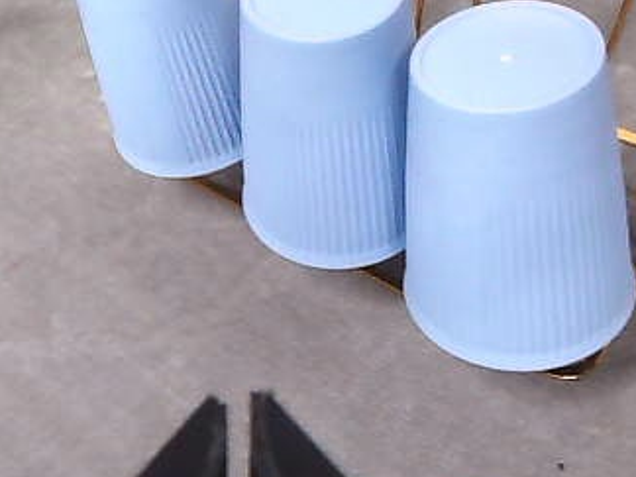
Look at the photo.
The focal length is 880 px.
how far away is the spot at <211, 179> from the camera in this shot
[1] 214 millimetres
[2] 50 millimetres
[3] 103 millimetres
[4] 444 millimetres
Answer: 4
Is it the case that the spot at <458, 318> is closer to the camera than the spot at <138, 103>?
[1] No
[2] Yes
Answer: 2
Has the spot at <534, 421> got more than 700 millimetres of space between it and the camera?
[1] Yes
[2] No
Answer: 2
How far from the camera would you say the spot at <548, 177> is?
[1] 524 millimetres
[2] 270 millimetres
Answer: 2
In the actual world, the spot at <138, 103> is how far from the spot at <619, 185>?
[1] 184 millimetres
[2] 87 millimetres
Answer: 1
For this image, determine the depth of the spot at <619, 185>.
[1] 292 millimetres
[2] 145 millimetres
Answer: 1
